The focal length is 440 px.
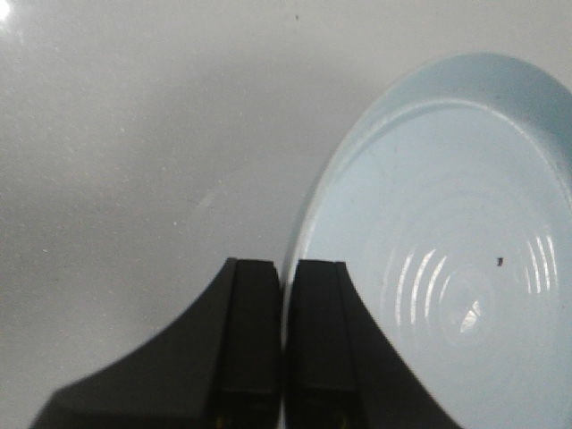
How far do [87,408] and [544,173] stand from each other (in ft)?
0.590

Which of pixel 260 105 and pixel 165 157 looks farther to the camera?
pixel 260 105

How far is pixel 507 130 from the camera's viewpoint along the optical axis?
167 mm

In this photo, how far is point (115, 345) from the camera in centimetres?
16.8

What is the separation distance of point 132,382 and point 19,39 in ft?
0.516

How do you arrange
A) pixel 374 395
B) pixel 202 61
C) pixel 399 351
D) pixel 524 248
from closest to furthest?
pixel 374 395 → pixel 399 351 → pixel 524 248 → pixel 202 61

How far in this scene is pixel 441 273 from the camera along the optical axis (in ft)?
0.496

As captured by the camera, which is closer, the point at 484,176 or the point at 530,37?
the point at 484,176

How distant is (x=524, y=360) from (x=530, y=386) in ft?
0.036

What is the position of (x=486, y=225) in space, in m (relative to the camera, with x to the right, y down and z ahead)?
(0.073, 0.011, 0.161)

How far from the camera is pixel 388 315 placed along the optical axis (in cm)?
14.2

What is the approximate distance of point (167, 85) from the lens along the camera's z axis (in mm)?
190

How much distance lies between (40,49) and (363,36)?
155 millimetres

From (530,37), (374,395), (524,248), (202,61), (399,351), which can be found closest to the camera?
(374,395)

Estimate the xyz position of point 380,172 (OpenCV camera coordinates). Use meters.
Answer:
(0.030, -0.007, 0.141)

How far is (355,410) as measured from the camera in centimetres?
7.1

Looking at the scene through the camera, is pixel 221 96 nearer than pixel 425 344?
No

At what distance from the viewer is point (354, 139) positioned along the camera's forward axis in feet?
0.442

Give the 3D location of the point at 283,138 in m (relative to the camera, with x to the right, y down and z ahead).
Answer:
(-0.001, -0.027, 0.209)

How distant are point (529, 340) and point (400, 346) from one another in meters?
0.064

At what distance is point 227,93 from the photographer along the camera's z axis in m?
0.201

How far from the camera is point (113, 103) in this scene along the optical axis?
18.0 centimetres
